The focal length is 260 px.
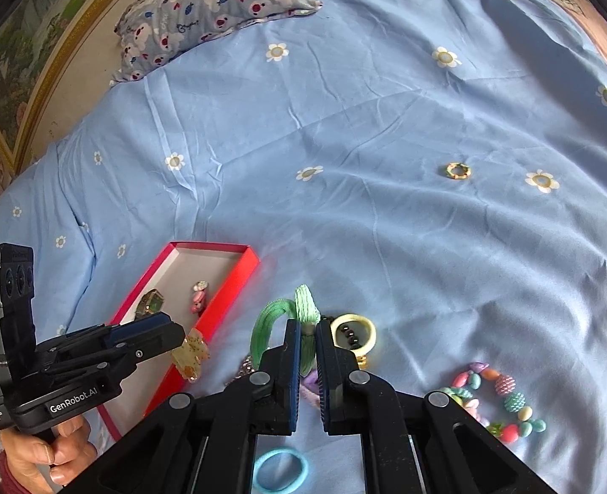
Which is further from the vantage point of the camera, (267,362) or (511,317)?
(511,317)

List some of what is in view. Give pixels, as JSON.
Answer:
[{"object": "small gold ring", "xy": [457, 170]}, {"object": "colourful bead bracelet", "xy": [498, 397]}, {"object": "blue hair tie", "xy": [281, 470]}, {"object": "green hair tie", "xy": [276, 320]}, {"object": "patterned pillow", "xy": [214, 7]}]

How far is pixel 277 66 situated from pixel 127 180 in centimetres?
47.0

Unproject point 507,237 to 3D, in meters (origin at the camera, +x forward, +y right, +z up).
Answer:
(0.169, 0.170, 0.011)

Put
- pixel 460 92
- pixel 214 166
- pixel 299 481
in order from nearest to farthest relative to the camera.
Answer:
pixel 299 481
pixel 460 92
pixel 214 166

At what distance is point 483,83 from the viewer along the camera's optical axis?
0.29 meters

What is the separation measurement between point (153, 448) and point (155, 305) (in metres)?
0.33

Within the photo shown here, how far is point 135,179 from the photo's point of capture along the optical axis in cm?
55.5

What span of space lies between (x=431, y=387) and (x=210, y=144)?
1.837ft

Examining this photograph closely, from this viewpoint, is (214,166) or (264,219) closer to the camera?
(264,219)

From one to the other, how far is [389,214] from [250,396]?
9.15 inches

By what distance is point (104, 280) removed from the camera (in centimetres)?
57.0

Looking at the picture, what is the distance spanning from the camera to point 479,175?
0.24 metres

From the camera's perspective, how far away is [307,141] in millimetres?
435

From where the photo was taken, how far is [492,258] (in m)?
0.17

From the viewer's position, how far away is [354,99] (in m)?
0.40

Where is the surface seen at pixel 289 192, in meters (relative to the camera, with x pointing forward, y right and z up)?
(0.383, -0.020, 0.081)

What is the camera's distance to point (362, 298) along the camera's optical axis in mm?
211
